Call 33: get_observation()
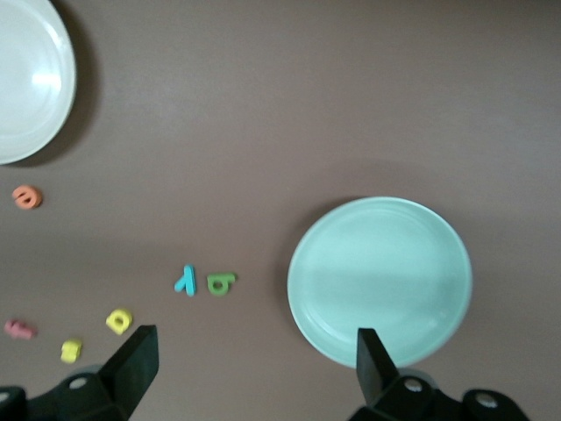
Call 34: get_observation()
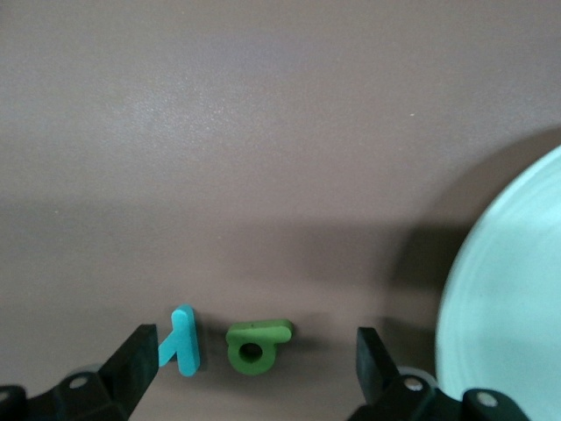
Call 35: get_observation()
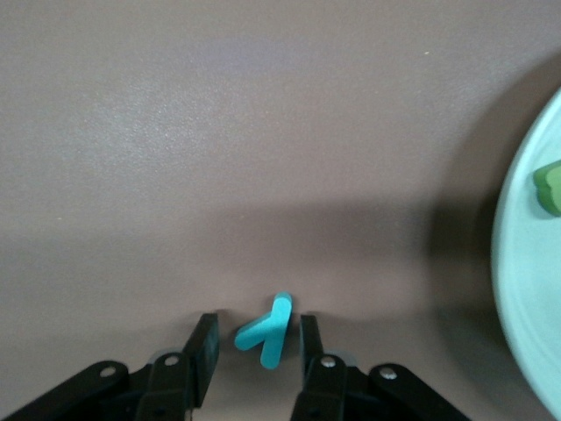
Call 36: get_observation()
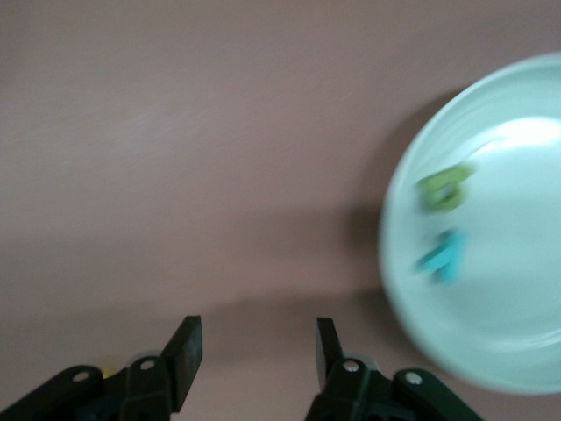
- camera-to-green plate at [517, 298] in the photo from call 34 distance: 16 centimeters.
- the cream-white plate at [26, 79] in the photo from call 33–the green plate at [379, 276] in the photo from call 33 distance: 44 centimeters.
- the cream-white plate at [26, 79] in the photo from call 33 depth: 36 centimeters.
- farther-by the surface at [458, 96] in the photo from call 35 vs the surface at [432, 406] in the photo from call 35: 6 centimeters.
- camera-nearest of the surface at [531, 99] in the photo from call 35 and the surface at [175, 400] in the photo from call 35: The surface at [175, 400] in the photo from call 35.
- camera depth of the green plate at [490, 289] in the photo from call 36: 22 centimeters.
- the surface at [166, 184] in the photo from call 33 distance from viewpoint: 38 centimeters.
